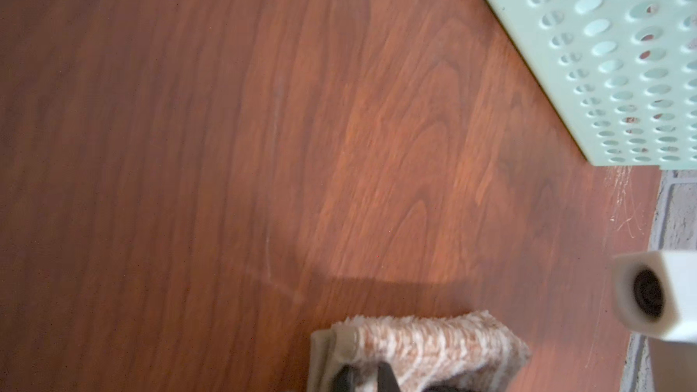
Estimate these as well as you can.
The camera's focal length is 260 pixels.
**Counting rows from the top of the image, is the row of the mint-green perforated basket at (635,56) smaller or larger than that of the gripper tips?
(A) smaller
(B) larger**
A

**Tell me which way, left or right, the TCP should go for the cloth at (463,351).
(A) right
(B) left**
A

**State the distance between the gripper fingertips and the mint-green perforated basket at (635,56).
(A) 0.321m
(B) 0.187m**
B

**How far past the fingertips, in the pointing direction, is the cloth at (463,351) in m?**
0.020m

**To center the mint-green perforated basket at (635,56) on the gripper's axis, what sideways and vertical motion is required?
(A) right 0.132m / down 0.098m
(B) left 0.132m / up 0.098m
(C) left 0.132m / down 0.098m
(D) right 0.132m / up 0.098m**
D

